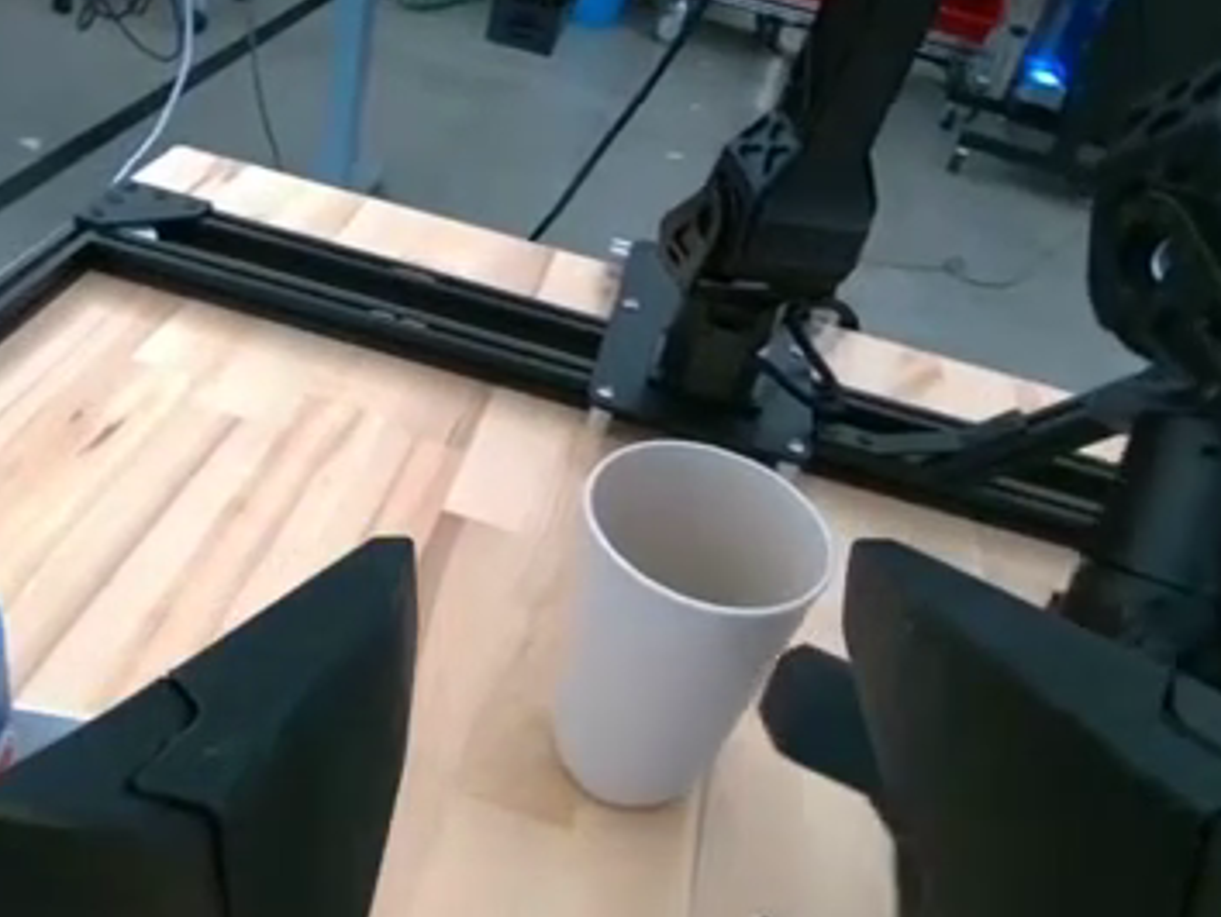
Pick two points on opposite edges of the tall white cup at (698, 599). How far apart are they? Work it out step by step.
Actual size ≈ 12.9 cm
Edge pixels: (673, 798), (718, 449)
Apparent size = sqrt((718 - 673)^2 + (798 - 449)^2) = 352 px
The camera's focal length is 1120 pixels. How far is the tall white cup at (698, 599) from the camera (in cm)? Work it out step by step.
Depth = focal length * actual size / apparent size = 1120 * 12.9 / 352 = 41.0 cm
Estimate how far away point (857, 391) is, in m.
0.668
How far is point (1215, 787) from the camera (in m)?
0.060
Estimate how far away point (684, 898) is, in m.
0.391
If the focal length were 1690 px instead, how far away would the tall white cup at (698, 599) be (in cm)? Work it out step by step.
Depth = focal length * actual size / apparent size = 1690 * 12.9 / 352 = 61.9 cm
